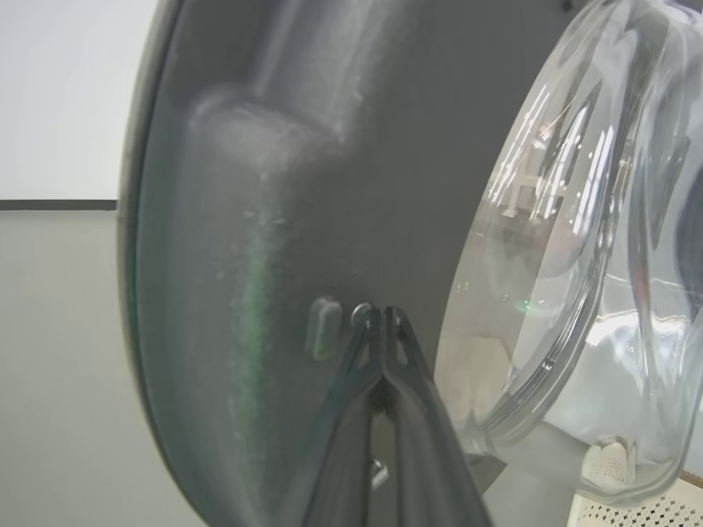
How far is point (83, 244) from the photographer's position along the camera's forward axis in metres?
0.889

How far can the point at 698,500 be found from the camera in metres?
0.380

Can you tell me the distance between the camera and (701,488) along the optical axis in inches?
14.79

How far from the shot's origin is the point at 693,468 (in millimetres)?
397

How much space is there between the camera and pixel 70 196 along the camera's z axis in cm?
95.3

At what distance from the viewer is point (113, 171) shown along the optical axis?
3.064 ft
